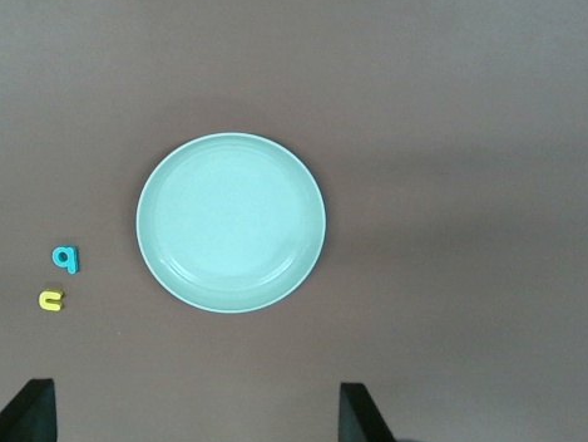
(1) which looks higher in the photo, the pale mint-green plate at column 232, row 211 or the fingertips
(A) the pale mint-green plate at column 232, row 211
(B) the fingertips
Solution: A
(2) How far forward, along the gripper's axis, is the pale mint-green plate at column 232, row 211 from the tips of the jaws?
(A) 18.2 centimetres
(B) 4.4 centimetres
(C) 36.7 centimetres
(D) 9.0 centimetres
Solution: C
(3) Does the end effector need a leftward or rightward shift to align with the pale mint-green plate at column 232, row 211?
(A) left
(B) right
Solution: B
